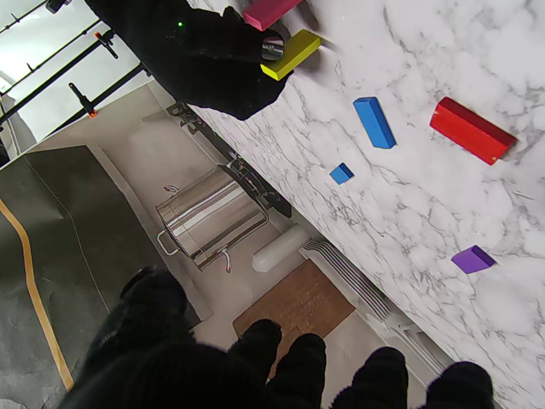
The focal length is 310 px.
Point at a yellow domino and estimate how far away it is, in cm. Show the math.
Location: (302, 44)
Endpoints: (267, 74), (314, 34)
Size in the image = √((314 - 267)² + (74 - 34)²) = 62 px
Actual size ≈ 4.5 cm
Depth = focal length × actual size / size in the image = 310 × 4.5 / 62 = 22.5 cm
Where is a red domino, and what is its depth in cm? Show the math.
Location: (482, 138)
Endpoints: (435, 110), (504, 152)
Size in the image = √((504 - 435)² + (152 - 110)²) = 81 px
Actual size ≈ 4.3 cm
Depth = focal length × actual size / size in the image = 310 × 4.3 / 81 = 16.5 cm
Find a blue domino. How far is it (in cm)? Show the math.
Location: (366, 104)
Endpoints: (363, 98), (387, 148)
Size in the image = √((387 - 363)² + (148 - 98)²) = 55 px
Actual size ≈ 4.4 cm
Depth = focal length × actual size / size in the image = 310 × 4.4 / 55 = 24.8 cm
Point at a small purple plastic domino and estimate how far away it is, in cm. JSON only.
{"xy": [472, 260], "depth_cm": 26.4}
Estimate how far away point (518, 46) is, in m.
0.13
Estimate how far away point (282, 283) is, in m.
0.75
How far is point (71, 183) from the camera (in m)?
1.01
